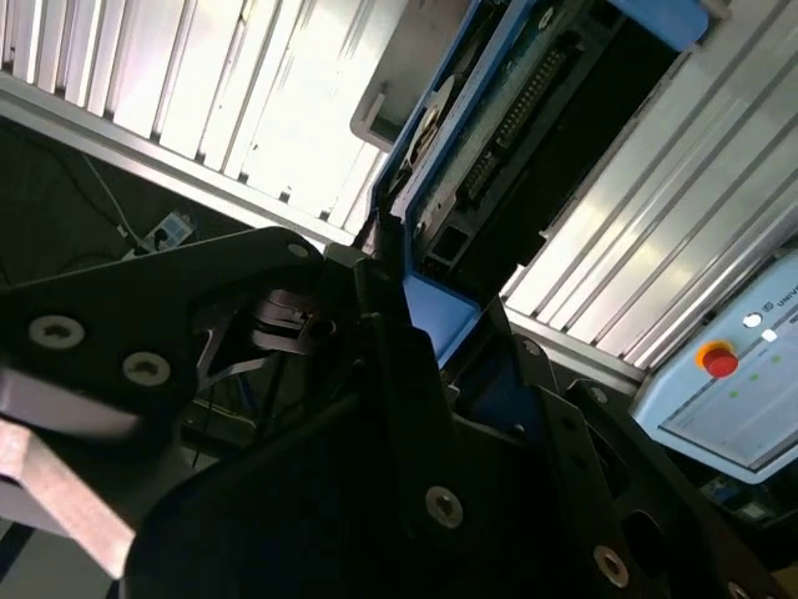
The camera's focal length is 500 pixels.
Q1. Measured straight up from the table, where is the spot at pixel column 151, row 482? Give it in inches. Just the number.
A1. 15.4

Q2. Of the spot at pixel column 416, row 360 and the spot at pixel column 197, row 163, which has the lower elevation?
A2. spot at pixel column 197, row 163

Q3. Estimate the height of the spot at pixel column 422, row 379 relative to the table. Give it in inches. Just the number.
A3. 14.5

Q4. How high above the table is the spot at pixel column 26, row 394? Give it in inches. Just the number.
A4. 15.3

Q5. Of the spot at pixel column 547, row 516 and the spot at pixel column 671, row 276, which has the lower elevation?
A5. spot at pixel column 671, row 276

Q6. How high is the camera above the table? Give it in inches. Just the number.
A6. 17.0

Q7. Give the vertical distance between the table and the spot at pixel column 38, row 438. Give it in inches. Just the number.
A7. 15.4

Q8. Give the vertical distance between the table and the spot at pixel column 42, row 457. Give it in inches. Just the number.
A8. 15.4

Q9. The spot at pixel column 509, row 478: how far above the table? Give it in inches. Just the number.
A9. 14.9

